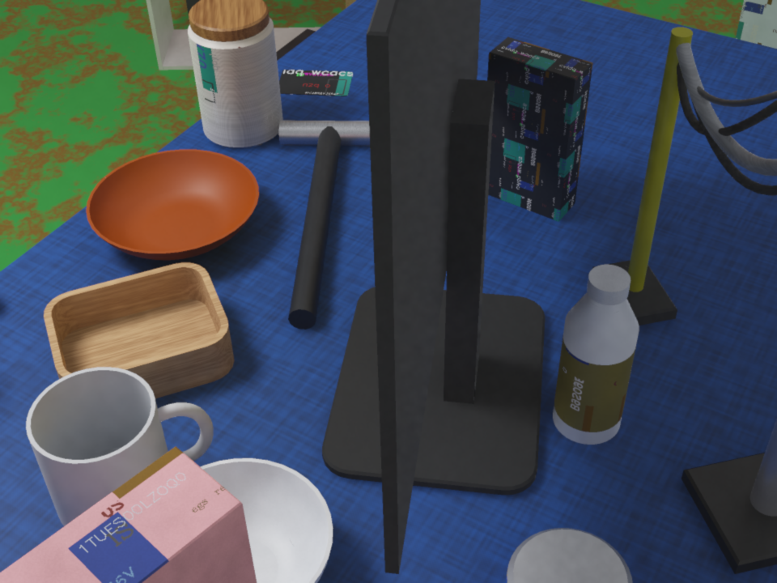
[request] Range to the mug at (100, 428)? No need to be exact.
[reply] ~32 inches
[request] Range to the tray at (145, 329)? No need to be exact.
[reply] ~37 inches
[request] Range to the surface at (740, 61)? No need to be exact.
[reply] ~50 inches
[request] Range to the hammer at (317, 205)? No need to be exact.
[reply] ~41 inches
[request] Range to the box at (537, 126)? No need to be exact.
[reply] ~39 inches
